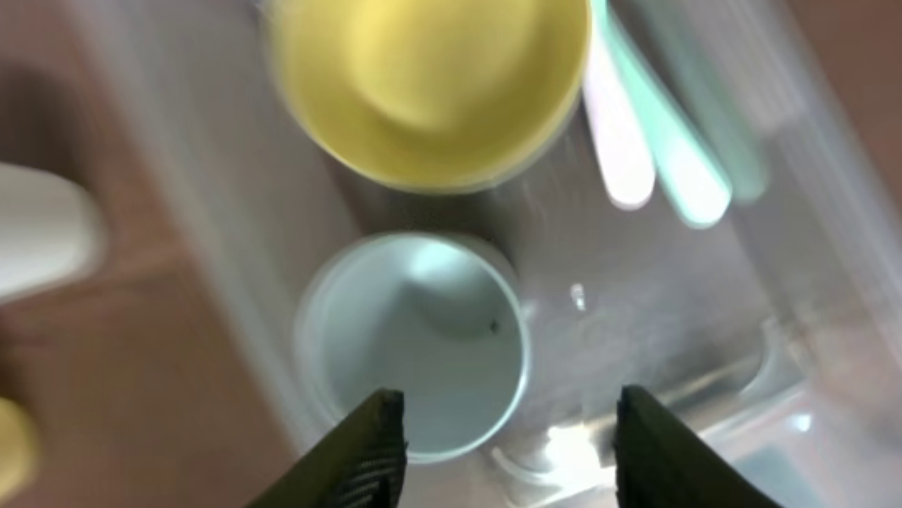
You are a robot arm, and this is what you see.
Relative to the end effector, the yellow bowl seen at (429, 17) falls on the left.
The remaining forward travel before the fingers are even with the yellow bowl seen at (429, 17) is 18.5 cm.
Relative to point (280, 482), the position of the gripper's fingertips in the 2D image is higher.
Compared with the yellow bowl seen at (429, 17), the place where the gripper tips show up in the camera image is lower.
